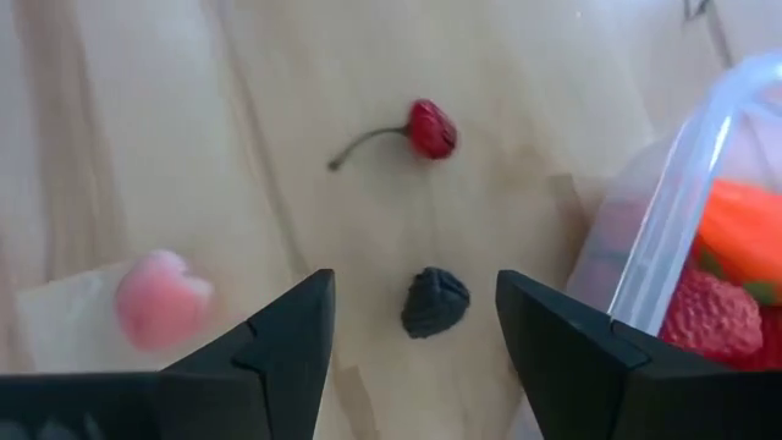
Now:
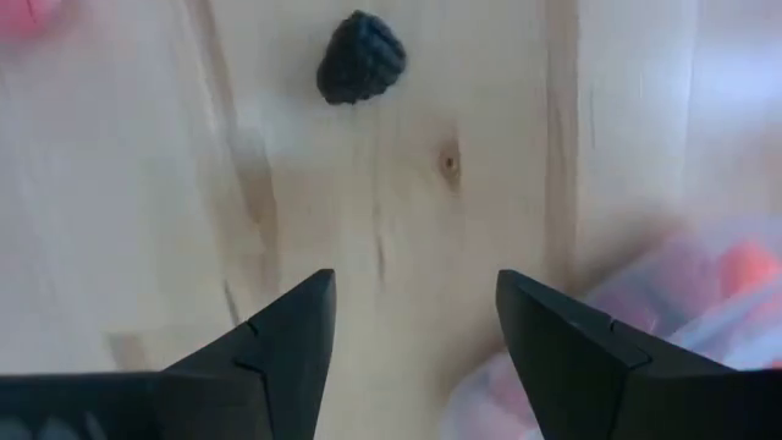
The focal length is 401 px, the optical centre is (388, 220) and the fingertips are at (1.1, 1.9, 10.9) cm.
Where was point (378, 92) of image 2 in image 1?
[447, 327]
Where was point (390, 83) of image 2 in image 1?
[457, 319]
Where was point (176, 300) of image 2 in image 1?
out of view
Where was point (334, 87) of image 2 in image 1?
[413, 326]
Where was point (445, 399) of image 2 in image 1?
out of view
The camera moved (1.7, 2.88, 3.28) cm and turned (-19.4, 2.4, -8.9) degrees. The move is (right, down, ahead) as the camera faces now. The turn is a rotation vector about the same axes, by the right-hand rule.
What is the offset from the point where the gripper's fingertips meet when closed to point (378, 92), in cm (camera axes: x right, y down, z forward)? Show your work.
In image 1: (447, 327)
Lens distortion: small
Without the rotation = (447, 327) rotated by (19.4, -2.4, 8.9) degrees = (422, 195)
Shift in y = 195 − 92 = 103 px
Pixels from centre = 195 − 220 = -25 px
Depth = (focal length × move down − pixels from centre × move ahead) ÷ shift = (401 × 2.88 − (-25) × 3.28) ÷ 103 = (1154.88 − (-82)) ÷ 103 = 1236.88 ÷ 103 = 12.0 cm
Right of the camera = (x − centre x) × depth ÷ focal length = (378 − 388) × 12.0 ÷ 401 = -0.3 cm
Down from the camera = (y − centre y) × depth ÷ focal length = (92 − 220) × 12.0 ÷ 401 = -3.8 cm
Offset = (right, down, depth) − fingertips = (-0.3, -3.8, 12.0) − (1.1, 1.9, 10.9) = (-1.4, -5.7, 1.1) cm
Between the fingers? no
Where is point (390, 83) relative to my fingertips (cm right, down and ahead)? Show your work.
In image 1: (457, 319)
Lens distortion: small
Without the rotation = (457, 319) rotated by (19.4, -2.4, 8.9) degrees = (433, 189)
Shift in y = 189 − 83 = 106 px
Pixels from centre = 189 − 220 = -31 px
Depth = (focal length × move down − pixels from centre × move ahead) ÷ shift = (401 × 2.88 − (-31) × 3.28) ÷ 106 = (1154.88 − (-101.68)) ÷ 106 = 1256.56 ÷ 106 = 11.9 cm
Right of the camera = (x − centre x) × depth ÷ focal length = (390 − 388) × 11.9 ÷ 401 = 0.1 cm
Down from the camera = (y − centre y) × depth ÷ focal length = (83 − 220) × 11.9 ÷ 401 = -4.1 cm
Offset = (right, down, depth) − fingertips = (0.1, -4.1, 11.9) − (1.1, 1.9, 10.9) = (-1.0, -6.0, 1.0) cm
Between the fingers? no
